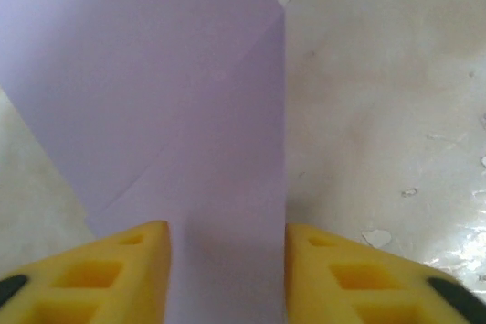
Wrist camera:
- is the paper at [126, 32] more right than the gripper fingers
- nope
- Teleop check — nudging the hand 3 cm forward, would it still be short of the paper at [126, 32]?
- yep
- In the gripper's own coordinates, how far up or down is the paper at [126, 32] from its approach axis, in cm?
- up: 4.0 cm
